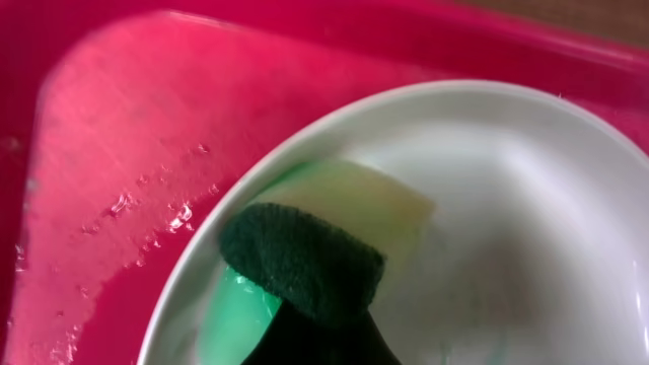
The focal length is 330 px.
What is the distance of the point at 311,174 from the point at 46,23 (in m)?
0.081

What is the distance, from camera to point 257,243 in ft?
0.257

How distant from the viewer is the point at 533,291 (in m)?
0.114

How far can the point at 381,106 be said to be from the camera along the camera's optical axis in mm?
102

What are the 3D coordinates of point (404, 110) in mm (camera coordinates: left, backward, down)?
(-25, -104, -23)

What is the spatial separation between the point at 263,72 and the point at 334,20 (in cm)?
2.7

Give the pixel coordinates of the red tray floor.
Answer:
(152, 122)

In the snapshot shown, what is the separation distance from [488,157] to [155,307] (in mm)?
116

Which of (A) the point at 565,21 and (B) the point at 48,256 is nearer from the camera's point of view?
(B) the point at 48,256

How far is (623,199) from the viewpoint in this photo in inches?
5.00

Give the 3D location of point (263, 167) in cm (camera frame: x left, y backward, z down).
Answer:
(1.8, -9.6, -0.5)

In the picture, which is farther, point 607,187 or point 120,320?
point 607,187

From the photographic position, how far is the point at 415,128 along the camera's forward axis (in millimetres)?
105

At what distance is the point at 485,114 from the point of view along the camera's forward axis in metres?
0.112

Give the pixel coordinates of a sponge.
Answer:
(305, 259)

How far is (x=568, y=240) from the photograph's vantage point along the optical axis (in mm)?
116

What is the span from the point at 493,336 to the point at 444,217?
4.5 cm

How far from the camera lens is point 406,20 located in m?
0.101

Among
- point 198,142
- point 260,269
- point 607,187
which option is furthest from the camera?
point 607,187
